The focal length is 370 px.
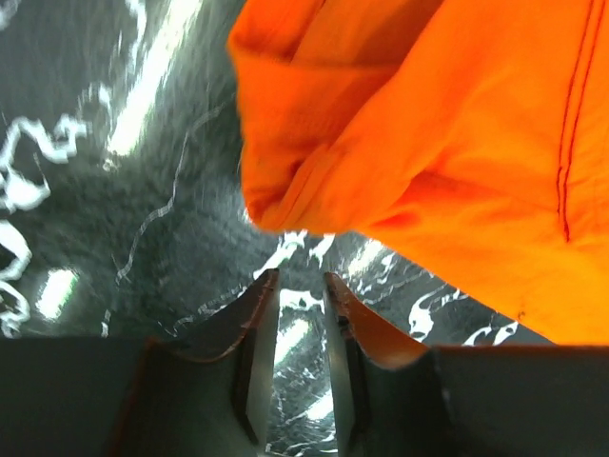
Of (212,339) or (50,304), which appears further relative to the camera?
(50,304)

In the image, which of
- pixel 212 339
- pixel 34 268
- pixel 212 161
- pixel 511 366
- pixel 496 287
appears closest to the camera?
pixel 511 366

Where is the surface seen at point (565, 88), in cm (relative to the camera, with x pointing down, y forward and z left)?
(-5.7, 14.6, -10.4)

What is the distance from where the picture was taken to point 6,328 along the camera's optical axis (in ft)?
0.66

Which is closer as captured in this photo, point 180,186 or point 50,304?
point 180,186

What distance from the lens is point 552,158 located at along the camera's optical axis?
6.41 inches

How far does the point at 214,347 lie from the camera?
0.07 m

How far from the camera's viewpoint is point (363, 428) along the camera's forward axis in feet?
0.21

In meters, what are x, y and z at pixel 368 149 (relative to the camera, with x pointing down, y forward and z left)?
(-0.031, 0.139, -0.023)

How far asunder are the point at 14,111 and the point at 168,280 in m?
0.10

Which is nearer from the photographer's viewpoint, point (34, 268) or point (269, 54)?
point (269, 54)

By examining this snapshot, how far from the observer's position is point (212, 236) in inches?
7.02

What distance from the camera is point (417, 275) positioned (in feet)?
0.67

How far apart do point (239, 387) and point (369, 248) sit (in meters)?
0.13

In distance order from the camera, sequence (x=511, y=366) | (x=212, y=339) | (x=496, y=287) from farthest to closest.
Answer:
1. (x=496, y=287)
2. (x=212, y=339)
3. (x=511, y=366)

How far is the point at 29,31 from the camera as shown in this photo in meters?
0.13

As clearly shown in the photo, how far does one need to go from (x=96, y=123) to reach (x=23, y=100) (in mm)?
25

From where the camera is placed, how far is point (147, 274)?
0.19 metres

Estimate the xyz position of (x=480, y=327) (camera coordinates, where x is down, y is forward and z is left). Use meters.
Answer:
(0.061, 0.234, -0.110)

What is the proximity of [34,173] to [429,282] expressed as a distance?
0.20m

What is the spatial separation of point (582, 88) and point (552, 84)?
0.01 metres

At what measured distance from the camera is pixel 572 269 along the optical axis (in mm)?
195

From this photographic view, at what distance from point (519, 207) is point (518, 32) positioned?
0.07 m
